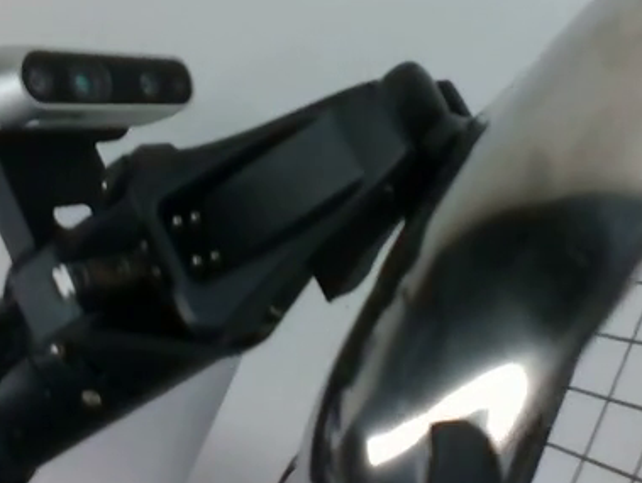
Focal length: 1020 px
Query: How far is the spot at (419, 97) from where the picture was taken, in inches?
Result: 10.9 in
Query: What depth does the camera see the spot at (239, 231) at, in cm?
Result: 26.2 cm
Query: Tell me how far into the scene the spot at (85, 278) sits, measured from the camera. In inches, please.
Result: 9.8 in
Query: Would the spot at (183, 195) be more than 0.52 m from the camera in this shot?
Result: no
